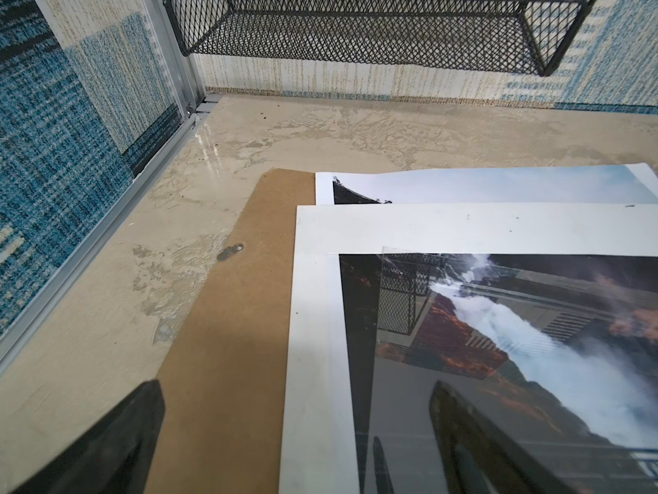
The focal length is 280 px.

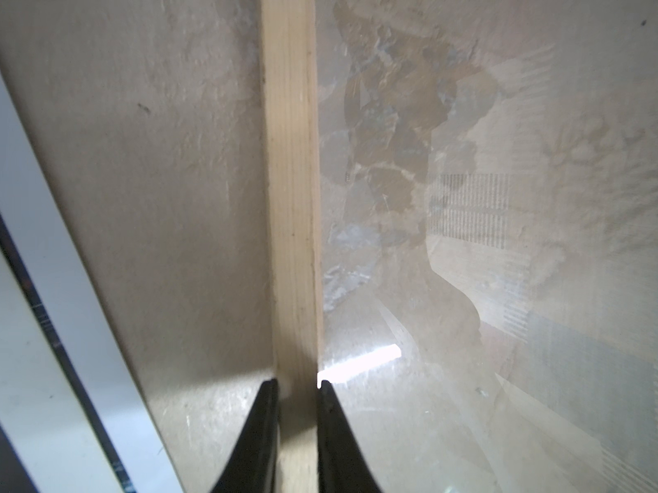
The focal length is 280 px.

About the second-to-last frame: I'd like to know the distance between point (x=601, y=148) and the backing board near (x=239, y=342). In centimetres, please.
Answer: 38.1 cm
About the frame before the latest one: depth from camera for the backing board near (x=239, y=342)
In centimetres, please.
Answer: 17.1 cm
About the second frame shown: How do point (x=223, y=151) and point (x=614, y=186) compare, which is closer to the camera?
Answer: point (x=223, y=151)
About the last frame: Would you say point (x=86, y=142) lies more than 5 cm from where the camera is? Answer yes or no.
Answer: yes
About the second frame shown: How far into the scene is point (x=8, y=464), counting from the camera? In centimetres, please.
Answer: 8.7 cm
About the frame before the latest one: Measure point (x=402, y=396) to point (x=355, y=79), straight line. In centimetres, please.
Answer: 36.6 cm
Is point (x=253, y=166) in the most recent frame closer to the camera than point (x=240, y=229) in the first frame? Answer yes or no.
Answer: yes
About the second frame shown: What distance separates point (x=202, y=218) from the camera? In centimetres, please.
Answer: 9.6 cm
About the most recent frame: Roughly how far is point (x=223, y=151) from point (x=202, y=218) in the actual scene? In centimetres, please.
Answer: 2.4 cm
